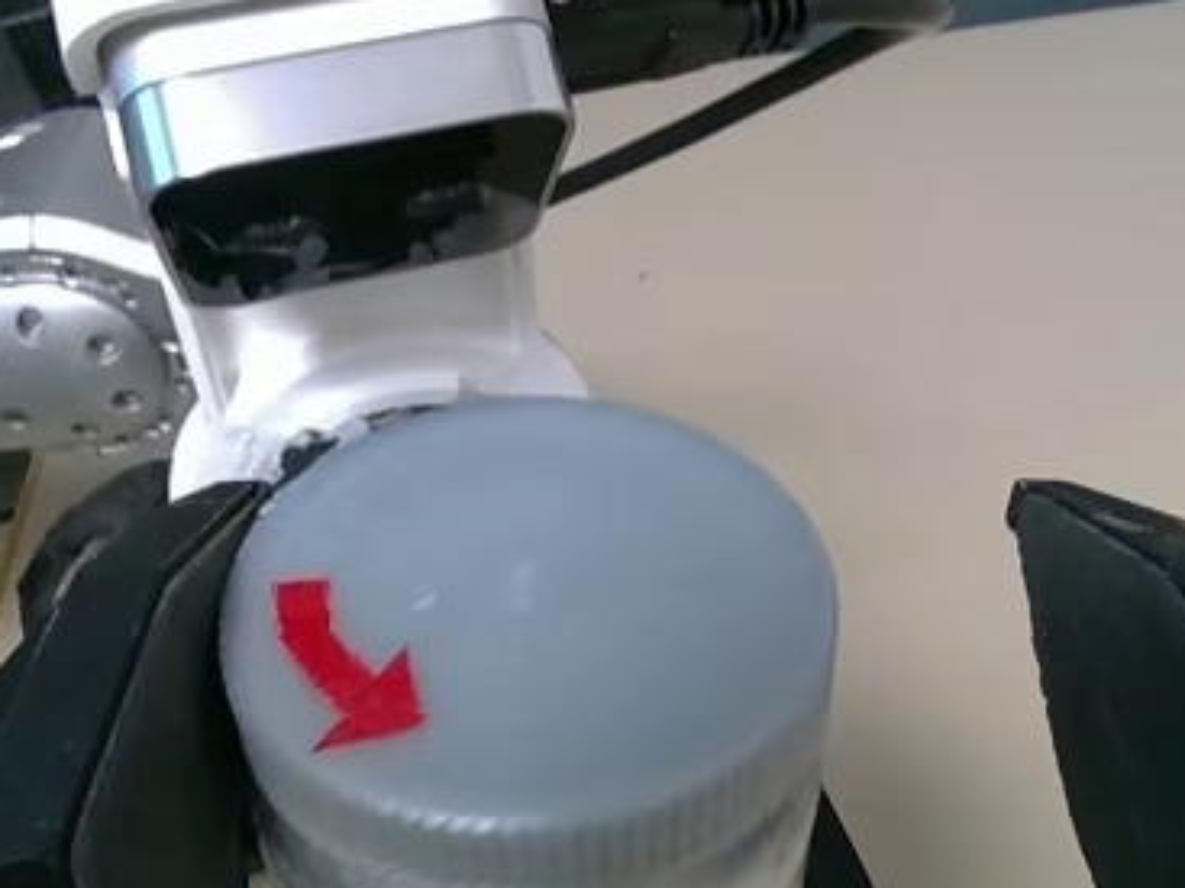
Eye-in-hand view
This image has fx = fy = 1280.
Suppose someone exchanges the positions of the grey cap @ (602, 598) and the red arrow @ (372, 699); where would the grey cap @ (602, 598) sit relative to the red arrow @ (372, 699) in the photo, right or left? left
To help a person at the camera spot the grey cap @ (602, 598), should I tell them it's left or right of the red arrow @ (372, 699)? right
